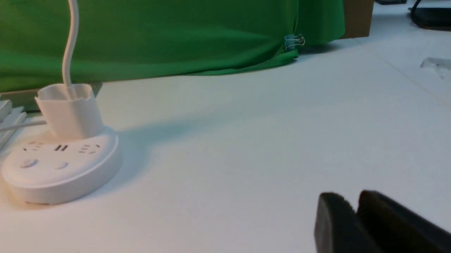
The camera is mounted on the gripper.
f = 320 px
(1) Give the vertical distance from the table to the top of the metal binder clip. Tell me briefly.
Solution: It reaches 1.8 inches.
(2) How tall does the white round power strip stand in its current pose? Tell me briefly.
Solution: It's 1.3 inches tall.
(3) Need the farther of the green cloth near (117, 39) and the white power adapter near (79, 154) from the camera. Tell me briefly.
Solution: the green cloth
